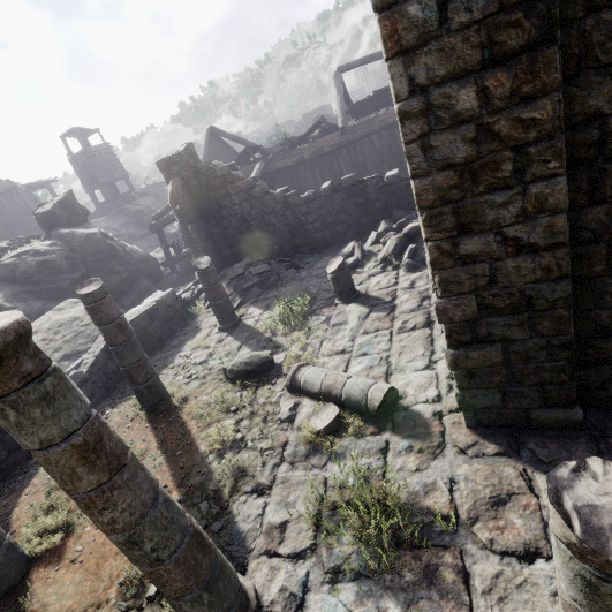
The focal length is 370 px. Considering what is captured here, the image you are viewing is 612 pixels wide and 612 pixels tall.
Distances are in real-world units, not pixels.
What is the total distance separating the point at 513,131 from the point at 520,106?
20 cm

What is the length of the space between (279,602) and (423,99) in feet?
17.6

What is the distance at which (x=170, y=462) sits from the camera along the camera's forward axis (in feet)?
21.7

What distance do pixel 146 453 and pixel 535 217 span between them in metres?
7.24

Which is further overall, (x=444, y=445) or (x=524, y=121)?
(x=444, y=445)

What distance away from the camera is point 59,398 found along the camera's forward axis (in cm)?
269

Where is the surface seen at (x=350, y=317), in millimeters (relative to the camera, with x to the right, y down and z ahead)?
(1073, 246, 9048)

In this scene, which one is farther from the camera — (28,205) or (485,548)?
(28,205)

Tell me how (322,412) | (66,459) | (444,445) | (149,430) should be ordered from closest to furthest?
(66,459), (444,445), (322,412), (149,430)

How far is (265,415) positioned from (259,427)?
0.82 ft

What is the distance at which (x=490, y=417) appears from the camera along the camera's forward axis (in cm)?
511

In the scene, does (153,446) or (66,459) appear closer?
(66,459)

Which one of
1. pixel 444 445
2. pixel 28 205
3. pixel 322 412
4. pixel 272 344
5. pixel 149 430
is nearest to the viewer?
pixel 444 445

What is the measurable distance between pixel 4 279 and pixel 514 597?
20343 millimetres

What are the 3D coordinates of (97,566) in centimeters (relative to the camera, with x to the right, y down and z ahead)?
(-286, 353, 519)

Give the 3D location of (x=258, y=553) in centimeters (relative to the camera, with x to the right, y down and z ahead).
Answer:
(-60, 307, 481)

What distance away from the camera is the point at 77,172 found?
39944 millimetres

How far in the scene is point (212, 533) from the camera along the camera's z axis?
5.25 meters

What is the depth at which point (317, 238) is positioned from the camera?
14951mm

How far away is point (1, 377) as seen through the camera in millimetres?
2419

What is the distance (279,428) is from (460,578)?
11.3ft

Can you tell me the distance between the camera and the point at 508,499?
173 inches

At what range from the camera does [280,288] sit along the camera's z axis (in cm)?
1273
